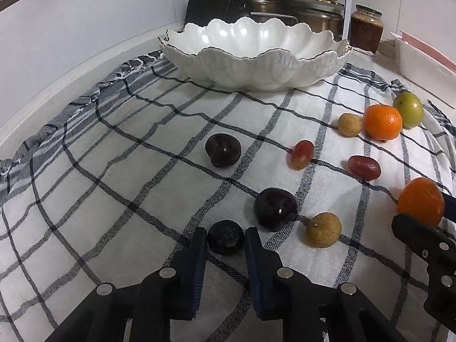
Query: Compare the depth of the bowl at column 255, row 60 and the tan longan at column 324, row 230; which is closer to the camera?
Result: The closer one is the tan longan.
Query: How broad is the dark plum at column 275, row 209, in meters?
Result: It's about 0.027 meters across.
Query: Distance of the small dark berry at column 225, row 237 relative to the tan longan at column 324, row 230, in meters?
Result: The distance is about 0.059 meters.
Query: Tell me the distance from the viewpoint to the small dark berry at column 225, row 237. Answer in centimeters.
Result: Looks like 12.0 centimeters.
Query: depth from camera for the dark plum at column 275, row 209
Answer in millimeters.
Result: About 122 millimeters from the camera.
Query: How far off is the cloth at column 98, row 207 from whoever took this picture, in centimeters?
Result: Maybe 15.1 centimeters.
